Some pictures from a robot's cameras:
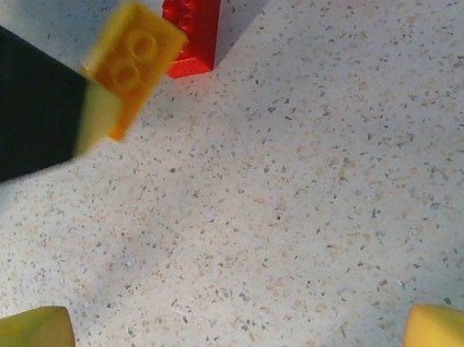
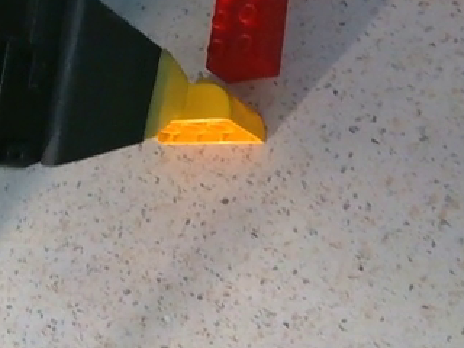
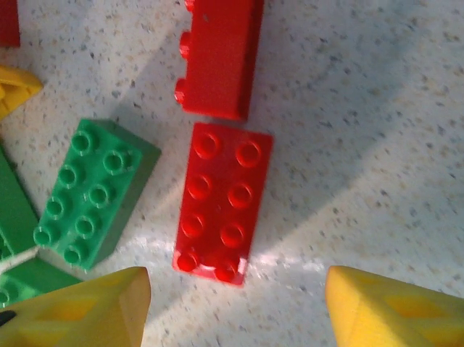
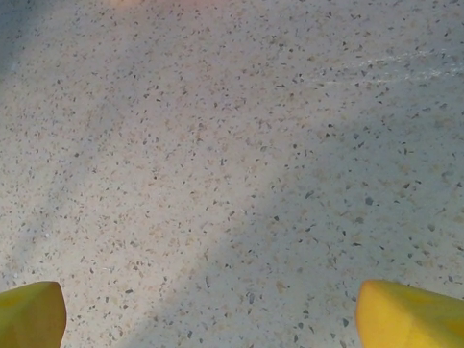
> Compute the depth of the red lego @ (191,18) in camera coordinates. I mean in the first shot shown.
~0.254 metres
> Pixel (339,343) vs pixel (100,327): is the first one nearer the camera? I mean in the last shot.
yep
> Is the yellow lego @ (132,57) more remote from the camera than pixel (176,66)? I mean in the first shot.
nope
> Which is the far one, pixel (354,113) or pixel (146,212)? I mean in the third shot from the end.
pixel (146,212)
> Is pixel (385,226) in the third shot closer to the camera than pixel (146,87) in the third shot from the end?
yep
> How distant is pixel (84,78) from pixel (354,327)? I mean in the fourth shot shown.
~0.254 metres
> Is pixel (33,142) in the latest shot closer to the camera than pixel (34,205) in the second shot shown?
yep
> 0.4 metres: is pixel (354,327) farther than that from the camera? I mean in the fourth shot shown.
nope
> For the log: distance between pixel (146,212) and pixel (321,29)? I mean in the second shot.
~0.128 metres
